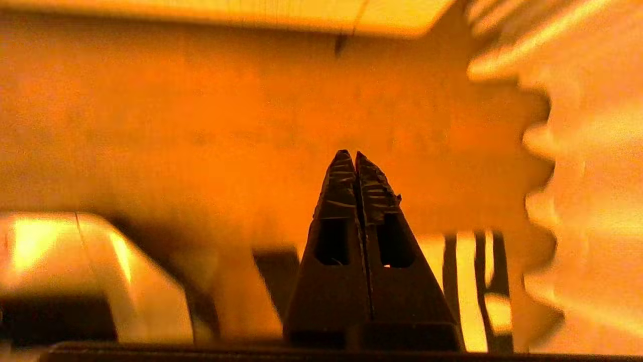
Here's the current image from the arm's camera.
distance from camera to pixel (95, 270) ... 428 millimeters
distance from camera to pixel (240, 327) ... 647 millimeters
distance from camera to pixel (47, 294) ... 421 millimeters
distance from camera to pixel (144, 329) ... 425 millimeters
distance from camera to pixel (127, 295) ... 429 millimeters
